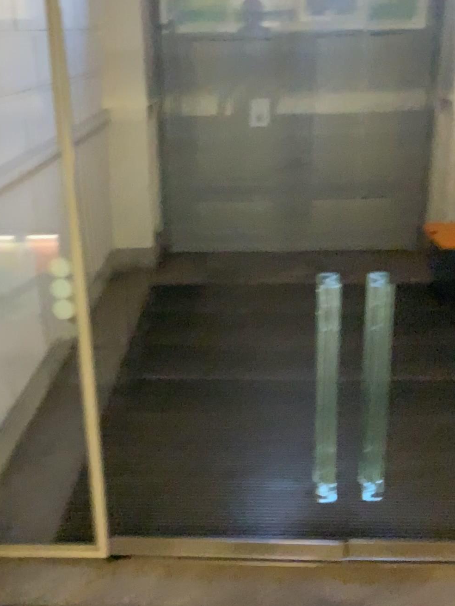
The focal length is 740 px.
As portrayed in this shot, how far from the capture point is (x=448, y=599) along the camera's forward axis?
3.61 m

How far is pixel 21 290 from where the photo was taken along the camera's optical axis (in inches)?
193

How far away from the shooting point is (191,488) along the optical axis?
177 inches

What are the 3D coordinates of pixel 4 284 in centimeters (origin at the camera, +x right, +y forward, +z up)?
(-140, 464, 12)

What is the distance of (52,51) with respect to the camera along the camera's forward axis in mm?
3107

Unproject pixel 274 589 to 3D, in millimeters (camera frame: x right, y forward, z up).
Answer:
(232, 3698, -1405)

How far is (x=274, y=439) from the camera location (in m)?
5.00

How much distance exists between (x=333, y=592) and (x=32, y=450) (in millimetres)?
2219

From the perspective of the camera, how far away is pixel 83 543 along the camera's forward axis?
396 cm

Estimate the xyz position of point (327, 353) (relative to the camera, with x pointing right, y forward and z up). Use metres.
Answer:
(0.48, 3.58, -0.24)

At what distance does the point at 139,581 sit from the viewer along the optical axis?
375 centimetres

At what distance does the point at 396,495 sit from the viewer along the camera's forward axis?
4415 millimetres

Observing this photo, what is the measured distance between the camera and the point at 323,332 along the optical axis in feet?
11.4
